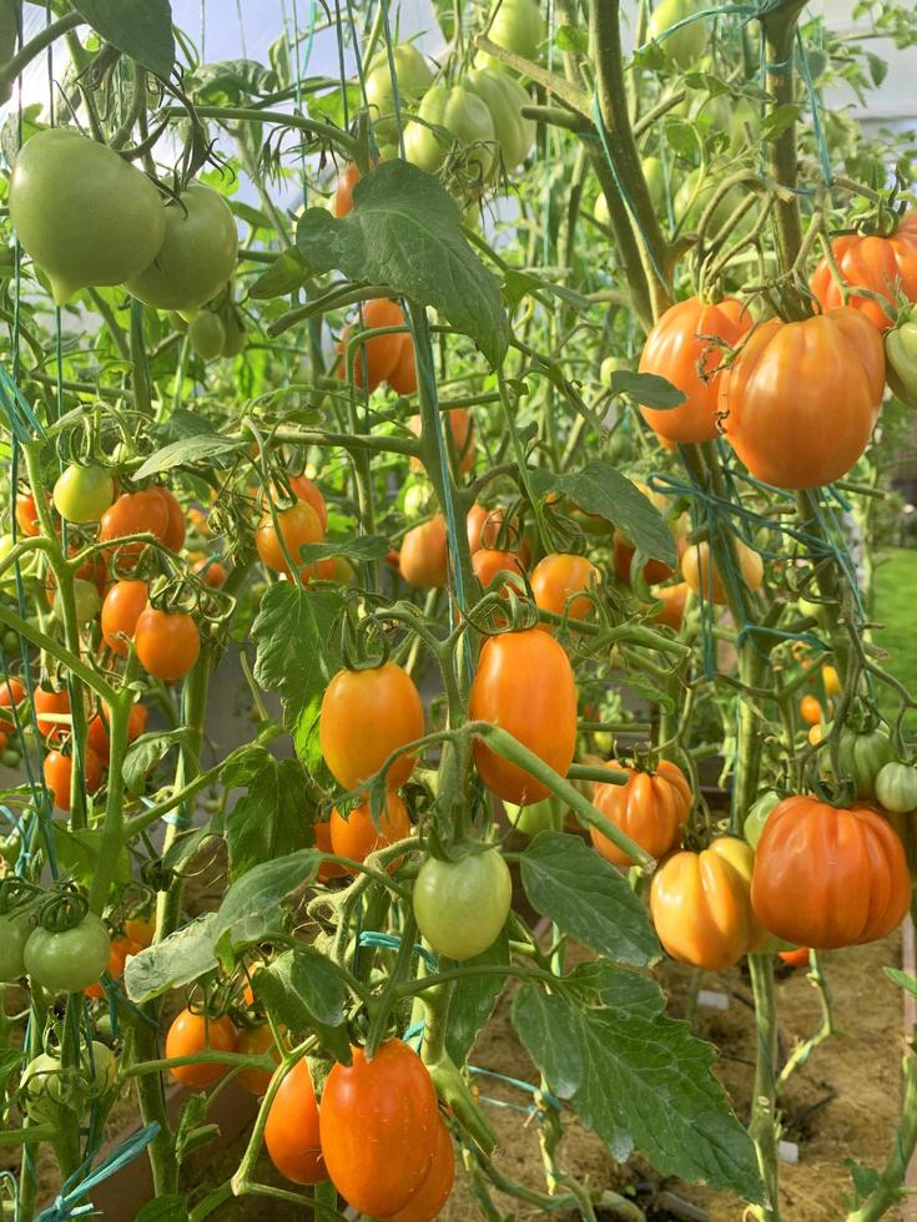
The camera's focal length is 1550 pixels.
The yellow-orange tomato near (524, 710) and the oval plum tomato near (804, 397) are 27.0 cm apart.
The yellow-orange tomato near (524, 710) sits 61.3 cm from the camera.
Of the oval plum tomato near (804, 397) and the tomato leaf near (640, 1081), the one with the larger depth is the oval plum tomato.
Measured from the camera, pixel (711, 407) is 87.0 cm away.
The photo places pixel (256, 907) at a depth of 60.0 cm.
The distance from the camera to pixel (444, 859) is 57.3 cm.
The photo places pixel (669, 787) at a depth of 104.2 cm.
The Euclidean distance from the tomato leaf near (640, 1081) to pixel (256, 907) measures 16.9 cm.
